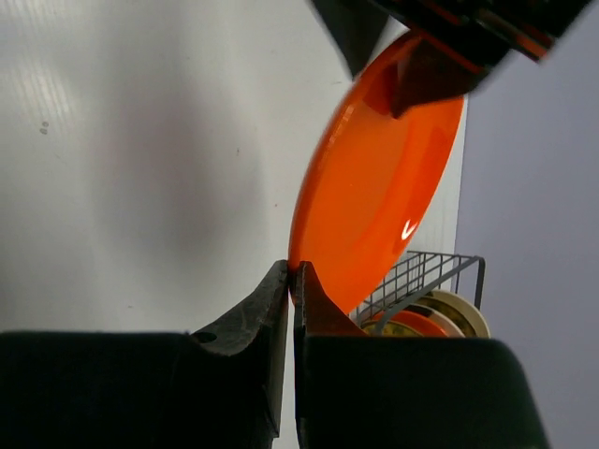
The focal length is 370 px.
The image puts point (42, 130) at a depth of 26 centimetres.
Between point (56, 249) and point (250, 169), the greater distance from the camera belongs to point (250, 169).
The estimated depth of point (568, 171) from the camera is 55 centimetres.
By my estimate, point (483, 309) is 72 centimetres from the camera.
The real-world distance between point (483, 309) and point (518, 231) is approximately 18 centimetres.
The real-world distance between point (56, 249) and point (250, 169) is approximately 18 centimetres.
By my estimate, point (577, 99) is 52 centimetres from the camera.
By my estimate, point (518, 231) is 63 centimetres from the camera.
